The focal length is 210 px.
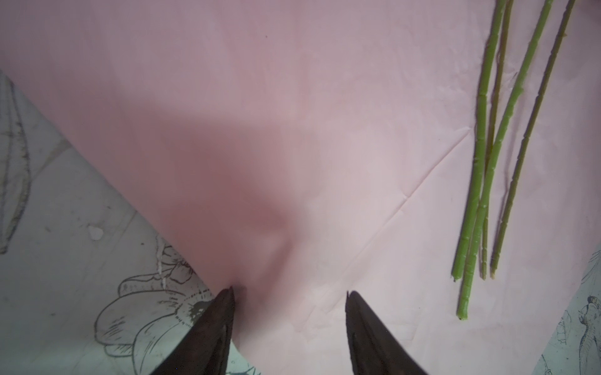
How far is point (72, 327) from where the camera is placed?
0.09 m

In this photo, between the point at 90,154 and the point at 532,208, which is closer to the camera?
the point at 90,154

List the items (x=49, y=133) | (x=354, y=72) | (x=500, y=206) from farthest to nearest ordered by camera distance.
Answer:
(x=500, y=206), (x=354, y=72), (x=49, y=133)

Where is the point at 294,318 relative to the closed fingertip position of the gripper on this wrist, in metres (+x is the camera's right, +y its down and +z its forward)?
(0.004, 0.026, 0.033)

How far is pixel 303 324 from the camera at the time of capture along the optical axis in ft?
0.43

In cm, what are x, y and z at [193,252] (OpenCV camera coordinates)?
(-4.8, 3.3, 10.6)

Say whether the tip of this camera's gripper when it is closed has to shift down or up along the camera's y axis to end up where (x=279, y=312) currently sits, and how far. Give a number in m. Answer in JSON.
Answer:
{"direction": "down", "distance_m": 0.020}

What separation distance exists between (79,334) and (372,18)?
0.724 ft

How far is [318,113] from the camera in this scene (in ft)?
0.41

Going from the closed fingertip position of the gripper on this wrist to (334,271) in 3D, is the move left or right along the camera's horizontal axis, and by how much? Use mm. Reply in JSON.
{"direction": "right", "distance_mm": 30}

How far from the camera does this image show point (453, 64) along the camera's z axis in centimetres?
16.2

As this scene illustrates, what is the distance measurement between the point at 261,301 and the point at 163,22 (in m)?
0.14

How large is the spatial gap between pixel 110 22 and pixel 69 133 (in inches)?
1.89

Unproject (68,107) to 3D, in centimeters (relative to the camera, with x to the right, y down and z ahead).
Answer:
(-9.2, -2.9, 8.8)

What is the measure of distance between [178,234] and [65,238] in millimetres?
43

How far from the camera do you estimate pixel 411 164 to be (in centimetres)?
15.2

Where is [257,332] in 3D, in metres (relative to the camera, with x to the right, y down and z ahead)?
(-0.018, 0.079, 0.119)

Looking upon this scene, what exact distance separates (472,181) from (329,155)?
14.0 cm

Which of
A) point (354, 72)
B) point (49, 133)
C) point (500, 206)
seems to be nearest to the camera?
point (49, 133)

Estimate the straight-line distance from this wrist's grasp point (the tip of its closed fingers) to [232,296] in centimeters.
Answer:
2.5

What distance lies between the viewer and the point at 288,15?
4.53 inches

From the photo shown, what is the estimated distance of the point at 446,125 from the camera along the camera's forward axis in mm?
162

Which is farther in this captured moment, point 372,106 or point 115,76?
point 372,106

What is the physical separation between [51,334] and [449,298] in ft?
0.83

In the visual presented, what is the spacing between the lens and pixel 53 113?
0.284ft

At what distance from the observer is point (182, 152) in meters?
0.10
